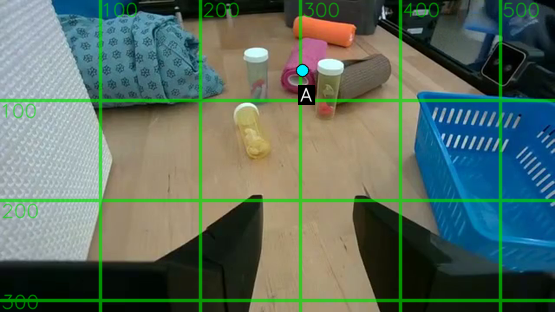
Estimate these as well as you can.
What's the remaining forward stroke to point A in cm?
28.3 cm

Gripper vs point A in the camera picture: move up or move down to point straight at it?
Up

